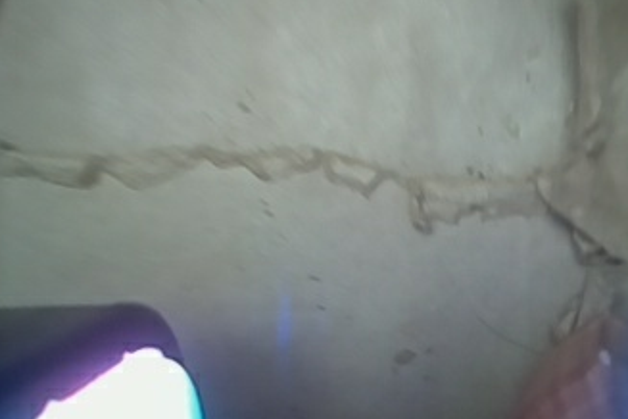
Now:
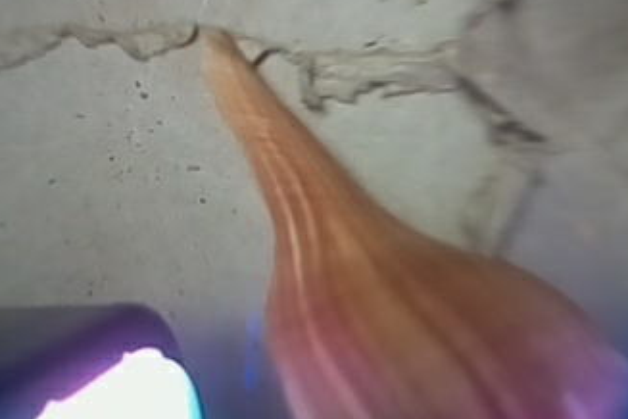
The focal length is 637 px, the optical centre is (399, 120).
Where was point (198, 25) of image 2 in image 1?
[318, 151]
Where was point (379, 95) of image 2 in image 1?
[478, 217]
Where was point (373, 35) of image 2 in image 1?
[472, 163]
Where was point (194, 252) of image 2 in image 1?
[315, 358]
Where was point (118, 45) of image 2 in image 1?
[246, 167]
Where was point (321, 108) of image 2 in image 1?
[428, 228]
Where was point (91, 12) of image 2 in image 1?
[221, 136]
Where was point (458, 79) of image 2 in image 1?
[550, 210]
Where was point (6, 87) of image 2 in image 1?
[147, 203]
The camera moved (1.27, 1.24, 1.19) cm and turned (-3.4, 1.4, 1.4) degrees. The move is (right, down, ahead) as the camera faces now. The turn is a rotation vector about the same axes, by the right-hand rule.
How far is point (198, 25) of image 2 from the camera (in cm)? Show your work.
Same point in image 1: (318, 151)
Lens distortion: small
Without the rotation = (318, 151) rotated by (3.4, -1.4, -1.4) degrees = (303, 115)
Shift in x = 303 - 198 = 105 px
Pixels from centre = 303 - 399 = -96 px
Depth = (focal length * move right - pixels from centre * move ahead) / shift = (637 * 1.27 - (-96) * 1.19) / 105 = (808.99 - (-114.24)) / 105 = 923.23 / 105 = 8.8 cm
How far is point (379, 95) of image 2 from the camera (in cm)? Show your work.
Same point in image 1: (478, 217)
Lens distortion: small
Without the rotation = (478, 217) rotated by (3.4, -1.4, -1.4) degrees = (464, 177)
Shift in x = 464 - 379 = 85 px
Pixels from centre = 464 - 399 = 65 px
Depth = (focal length * move right - pixels from centre * move ahead) / shift = (637 * 1.27 - 65 * 1.19) / 85 = (808.99 - 77.35) / 85 = 731.64 / 85 = 8.6 cm
